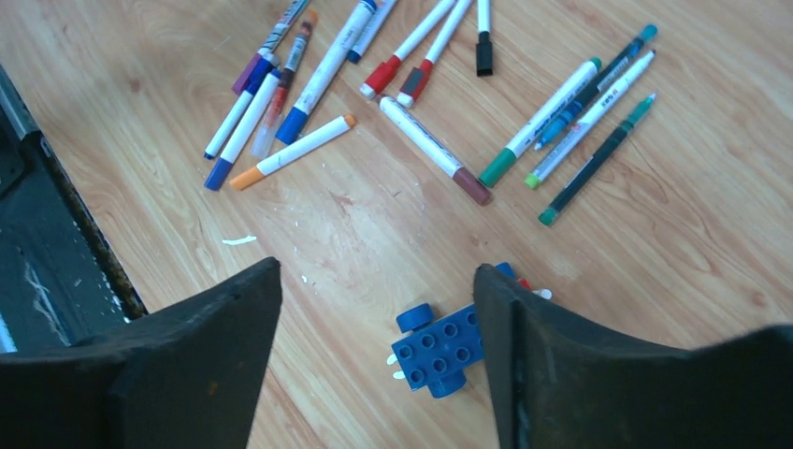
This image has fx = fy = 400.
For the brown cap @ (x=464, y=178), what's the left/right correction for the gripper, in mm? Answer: Approximately 59 millimetres right.
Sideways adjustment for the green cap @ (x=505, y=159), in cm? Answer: From here, 8.9 centimetres right.
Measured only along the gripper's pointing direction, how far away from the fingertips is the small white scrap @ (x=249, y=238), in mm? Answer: The small white scrap @ (x=249, y=238) is 130 millimetres ahead.
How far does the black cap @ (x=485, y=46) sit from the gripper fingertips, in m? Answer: I estimate 0.236 metres.
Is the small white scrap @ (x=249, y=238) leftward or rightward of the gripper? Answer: The answer is left.
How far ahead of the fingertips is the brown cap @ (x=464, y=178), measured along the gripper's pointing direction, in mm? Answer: 136 millimetres.
